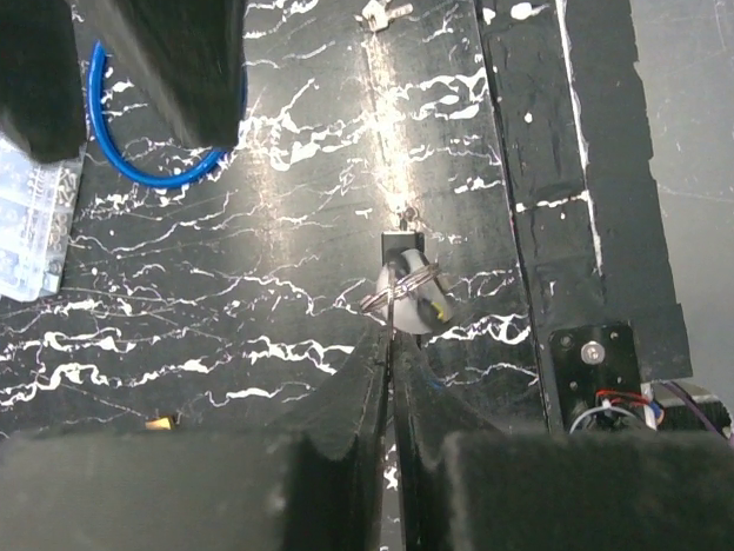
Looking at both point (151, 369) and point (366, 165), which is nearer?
point (366, 165)

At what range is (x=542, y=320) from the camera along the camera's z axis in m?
0.448

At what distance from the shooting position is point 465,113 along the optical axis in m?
0.449

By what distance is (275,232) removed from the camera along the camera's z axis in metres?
0.507

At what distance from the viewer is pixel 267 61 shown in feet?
1.625

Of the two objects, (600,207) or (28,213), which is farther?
(28,213)

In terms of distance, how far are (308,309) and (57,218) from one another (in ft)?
0.954

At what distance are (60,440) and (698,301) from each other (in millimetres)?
478

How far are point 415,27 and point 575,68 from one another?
14.5 centimetres

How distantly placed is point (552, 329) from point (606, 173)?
14.2 centimetres

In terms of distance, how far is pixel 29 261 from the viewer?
1.819ft

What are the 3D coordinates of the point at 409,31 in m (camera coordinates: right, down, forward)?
(0.039, -0.220, 0.456)

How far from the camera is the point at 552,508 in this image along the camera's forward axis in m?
0.030

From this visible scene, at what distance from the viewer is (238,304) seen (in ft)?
1.723

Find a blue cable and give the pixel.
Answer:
(161, 181)

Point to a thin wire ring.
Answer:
(399,292)

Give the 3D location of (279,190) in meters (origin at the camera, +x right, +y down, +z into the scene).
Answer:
(-0.084, -0.083, 0.503)

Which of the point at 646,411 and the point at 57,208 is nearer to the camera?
the point at 646,411

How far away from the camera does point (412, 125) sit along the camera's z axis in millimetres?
462
